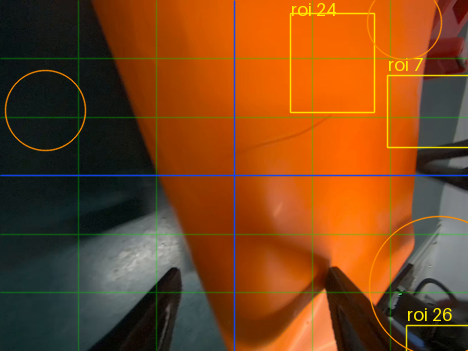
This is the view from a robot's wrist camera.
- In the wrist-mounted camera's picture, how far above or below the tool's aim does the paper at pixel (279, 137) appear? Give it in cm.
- The paper at pixel (279, 137) is 6.9 cm up.
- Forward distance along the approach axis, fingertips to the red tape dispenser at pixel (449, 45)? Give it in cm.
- The red tape dispenser at pixel (449, 45) is 14.0 cm ahead.
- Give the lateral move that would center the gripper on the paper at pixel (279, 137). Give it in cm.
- Something like 0.8 cm to the right.
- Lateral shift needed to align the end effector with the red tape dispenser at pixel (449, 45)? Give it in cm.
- 17.4 cm to the right.
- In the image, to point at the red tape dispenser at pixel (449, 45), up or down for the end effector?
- Up, in the camera frame.
